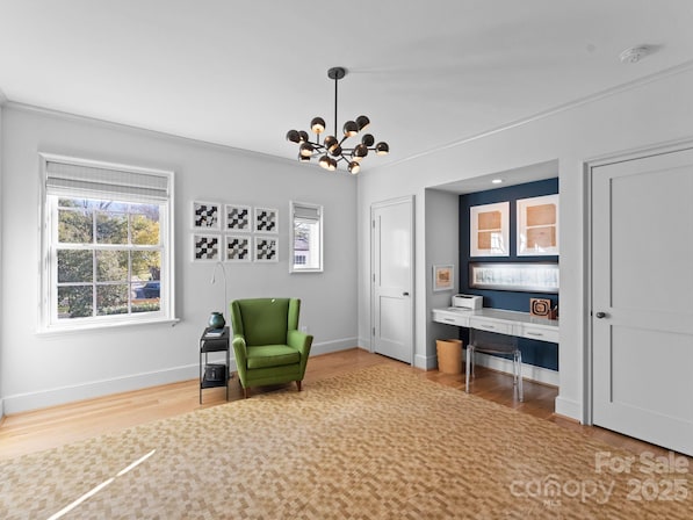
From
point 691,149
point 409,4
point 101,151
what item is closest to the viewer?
point 409,4

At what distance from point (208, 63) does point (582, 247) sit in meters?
3.30

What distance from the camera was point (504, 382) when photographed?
13.7 feet

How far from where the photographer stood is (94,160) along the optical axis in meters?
3.62

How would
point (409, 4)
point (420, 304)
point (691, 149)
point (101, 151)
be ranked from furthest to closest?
point (420, 304) > point (101, 151) > point (691, 149) > point (409, 4)

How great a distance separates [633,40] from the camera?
2.33 metres

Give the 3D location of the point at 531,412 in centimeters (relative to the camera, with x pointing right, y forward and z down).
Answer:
(167, 335, 139)

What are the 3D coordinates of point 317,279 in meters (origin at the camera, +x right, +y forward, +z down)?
(-0.42, 5.29, 0.28)

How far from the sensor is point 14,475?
232 cm

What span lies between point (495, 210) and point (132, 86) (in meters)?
4.08

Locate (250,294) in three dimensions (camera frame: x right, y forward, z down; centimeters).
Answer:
(-123, 467, 44)

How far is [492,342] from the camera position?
4040 millimetres

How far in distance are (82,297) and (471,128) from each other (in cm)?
433

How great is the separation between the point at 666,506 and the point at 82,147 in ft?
17.2

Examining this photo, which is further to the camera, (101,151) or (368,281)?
(368,281)

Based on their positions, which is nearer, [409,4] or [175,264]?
[409,4]

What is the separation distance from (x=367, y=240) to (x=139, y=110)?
3294 mm

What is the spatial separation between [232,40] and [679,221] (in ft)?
10.9

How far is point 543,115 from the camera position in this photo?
3.42 meters

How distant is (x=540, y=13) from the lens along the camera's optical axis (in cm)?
210

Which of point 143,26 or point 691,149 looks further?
point 691,149

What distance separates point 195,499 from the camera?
2093 millimetres

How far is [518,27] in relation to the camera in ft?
7.29
